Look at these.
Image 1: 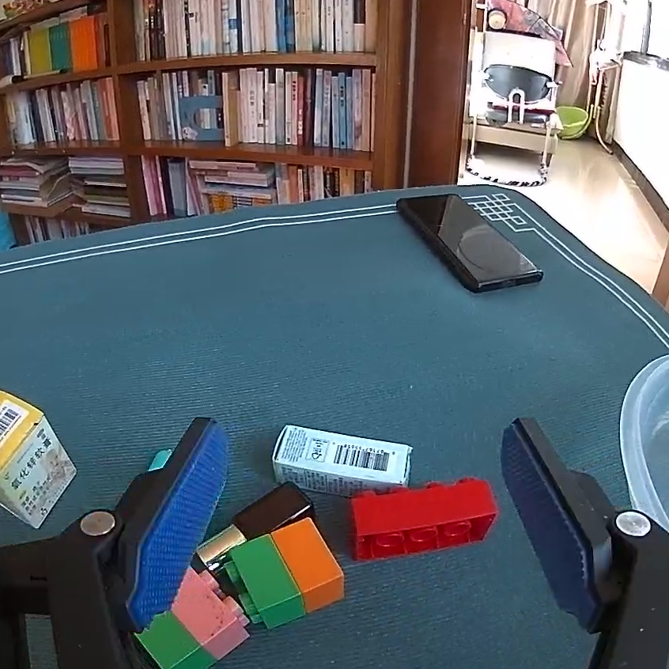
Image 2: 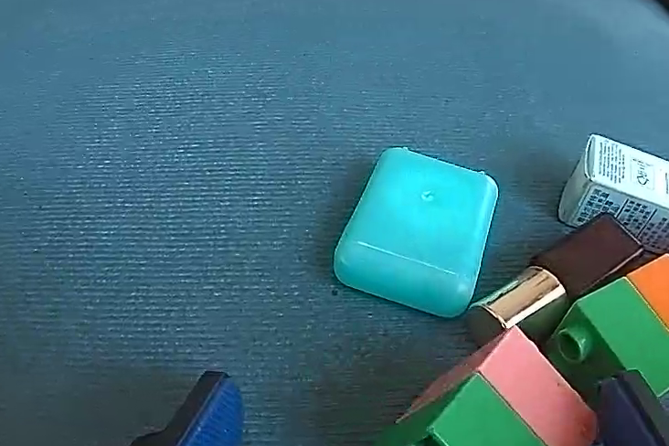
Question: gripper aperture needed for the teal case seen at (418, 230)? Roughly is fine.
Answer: 4 cm

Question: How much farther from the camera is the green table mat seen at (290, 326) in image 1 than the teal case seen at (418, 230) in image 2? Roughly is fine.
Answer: 19 cm

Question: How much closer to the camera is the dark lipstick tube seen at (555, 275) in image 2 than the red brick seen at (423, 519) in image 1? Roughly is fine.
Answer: 4 cm

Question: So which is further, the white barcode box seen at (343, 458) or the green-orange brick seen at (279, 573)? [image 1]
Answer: the white barcode box

